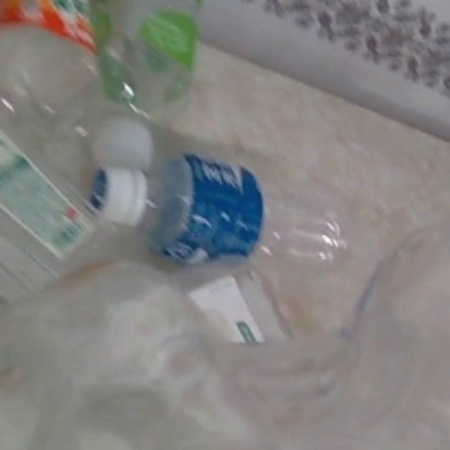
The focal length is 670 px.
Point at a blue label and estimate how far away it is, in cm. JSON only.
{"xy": [227, 200], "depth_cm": 37.9}
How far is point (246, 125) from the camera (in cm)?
50.8
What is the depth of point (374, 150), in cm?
62.5
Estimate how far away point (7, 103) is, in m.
0.323
